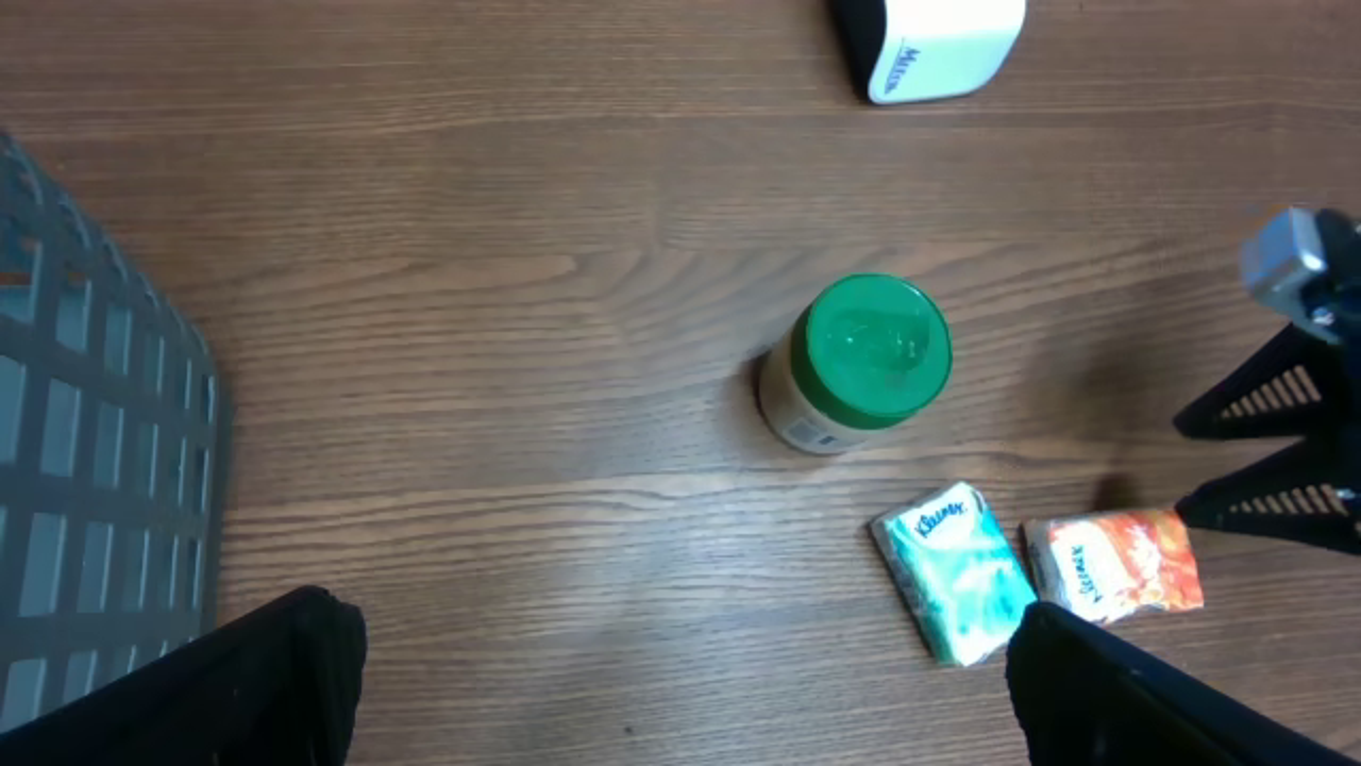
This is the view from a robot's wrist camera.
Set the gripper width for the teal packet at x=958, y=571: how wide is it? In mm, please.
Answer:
56 mm
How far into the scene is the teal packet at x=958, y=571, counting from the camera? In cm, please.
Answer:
32.5 cm
